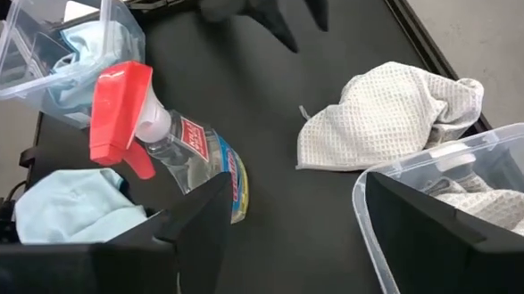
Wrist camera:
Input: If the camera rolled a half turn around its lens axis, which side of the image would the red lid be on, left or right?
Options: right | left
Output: right
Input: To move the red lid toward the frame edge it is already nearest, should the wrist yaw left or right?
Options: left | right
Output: right
